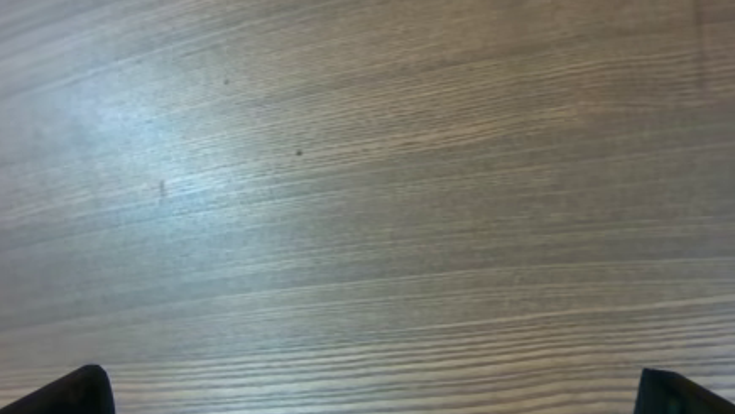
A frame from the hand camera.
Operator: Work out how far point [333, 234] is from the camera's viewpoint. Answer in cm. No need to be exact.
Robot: Looks like 39 cm.
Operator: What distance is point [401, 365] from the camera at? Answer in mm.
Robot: It's roughly 383 mm from the lens.
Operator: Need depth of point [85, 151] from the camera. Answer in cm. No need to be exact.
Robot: The depth is 43 cm.
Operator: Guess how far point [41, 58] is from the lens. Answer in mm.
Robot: 432 mm from the camera.
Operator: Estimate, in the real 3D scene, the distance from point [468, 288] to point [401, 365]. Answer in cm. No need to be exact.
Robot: Roughly 7 cm.
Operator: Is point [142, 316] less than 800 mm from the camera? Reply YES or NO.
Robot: YES
